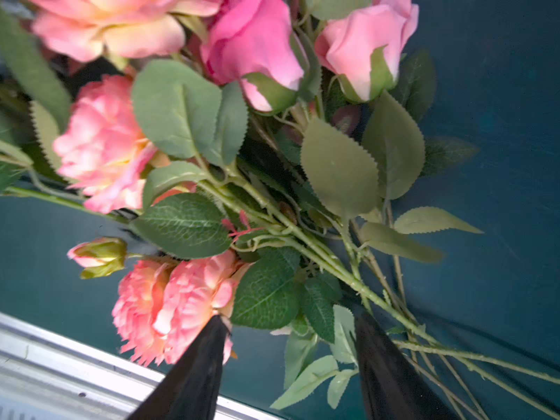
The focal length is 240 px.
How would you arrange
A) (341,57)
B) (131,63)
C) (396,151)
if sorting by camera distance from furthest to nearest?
(396,151) → (341,57) → (131,63)

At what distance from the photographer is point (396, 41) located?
13.6cm

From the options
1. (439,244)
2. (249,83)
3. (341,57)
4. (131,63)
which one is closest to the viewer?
(131,63)

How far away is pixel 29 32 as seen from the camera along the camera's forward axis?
0.282ft

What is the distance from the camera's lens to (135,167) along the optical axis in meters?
0.105

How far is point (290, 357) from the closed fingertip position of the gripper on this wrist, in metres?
0.070

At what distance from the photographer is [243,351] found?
0.240 m

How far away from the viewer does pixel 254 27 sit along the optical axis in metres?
0.106

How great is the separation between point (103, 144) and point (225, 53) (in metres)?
0.067

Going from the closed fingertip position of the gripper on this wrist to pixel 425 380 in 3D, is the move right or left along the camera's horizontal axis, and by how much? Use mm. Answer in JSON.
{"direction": "right", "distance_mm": 33}

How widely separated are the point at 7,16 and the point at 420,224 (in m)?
0.238

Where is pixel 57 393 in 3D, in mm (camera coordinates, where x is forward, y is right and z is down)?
(249, -222, 170)

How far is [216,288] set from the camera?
14.8cm

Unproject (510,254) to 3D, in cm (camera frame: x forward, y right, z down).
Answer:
(21.7, 21.6, 3.9)

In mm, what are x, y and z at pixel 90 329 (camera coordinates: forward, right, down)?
(235, -181, 106)

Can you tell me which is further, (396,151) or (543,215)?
(543,215)

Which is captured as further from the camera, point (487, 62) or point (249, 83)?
point (487, 62)

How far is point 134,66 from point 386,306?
21.9 centimetres

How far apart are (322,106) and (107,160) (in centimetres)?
13.2

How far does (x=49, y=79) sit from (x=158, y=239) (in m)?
0.076

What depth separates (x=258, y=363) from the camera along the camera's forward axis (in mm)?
243

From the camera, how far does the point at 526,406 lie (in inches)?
10.18

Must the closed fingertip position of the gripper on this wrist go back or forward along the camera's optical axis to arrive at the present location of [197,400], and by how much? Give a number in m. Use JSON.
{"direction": "back", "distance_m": 0.017}

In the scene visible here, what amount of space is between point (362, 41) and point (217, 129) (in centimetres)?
9.8

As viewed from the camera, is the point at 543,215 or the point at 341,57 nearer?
the point at 341,57

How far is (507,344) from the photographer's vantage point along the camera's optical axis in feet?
0.787

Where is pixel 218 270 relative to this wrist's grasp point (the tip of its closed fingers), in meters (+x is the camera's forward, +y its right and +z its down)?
(0.056, -0.046, -0.011)
